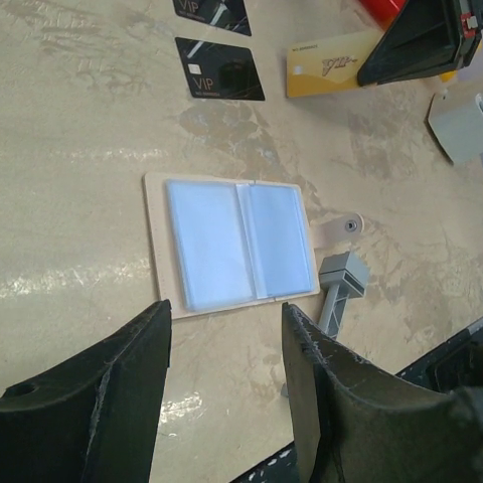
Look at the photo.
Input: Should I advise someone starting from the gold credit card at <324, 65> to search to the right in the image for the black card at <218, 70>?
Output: No
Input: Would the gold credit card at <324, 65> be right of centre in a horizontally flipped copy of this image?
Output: No
